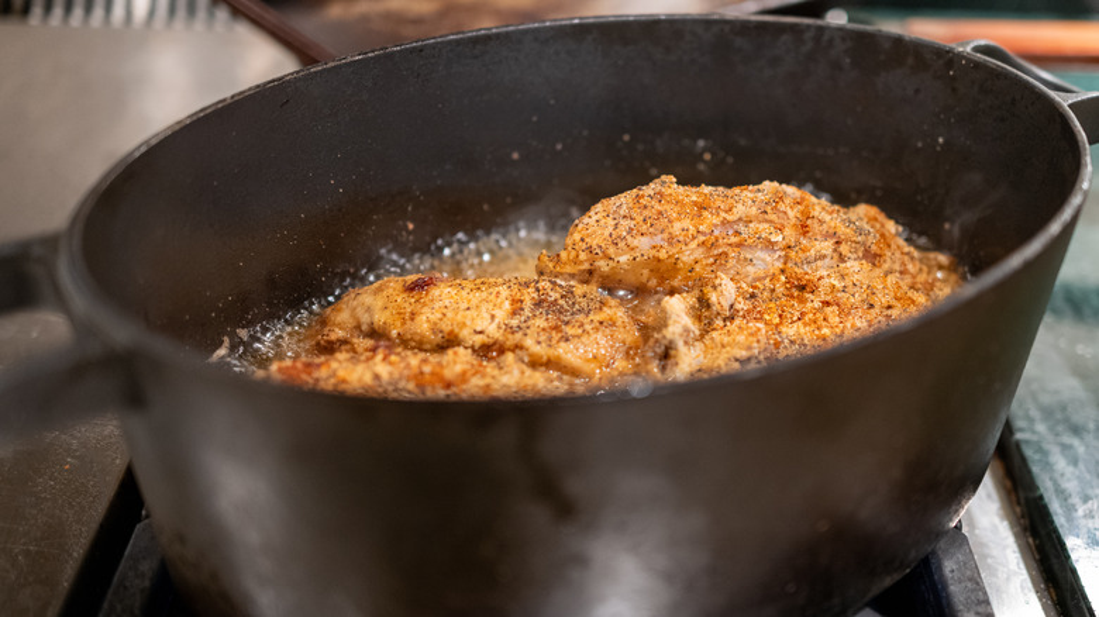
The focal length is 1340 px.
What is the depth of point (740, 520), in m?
0.378
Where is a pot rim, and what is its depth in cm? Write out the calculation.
Location: (199, 365)
Endpoints: (58, 273), (1087, 189)
Apparent size = √((1087 - 58)² + (273 - 189)²) = 1032 px
True size ≈ 27.5 cm
Distance = focal length × true size / apparent size = 1340 × 27.5 / 1032 = 35.7 cm
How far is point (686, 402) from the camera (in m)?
0.347
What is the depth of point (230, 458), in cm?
36.7
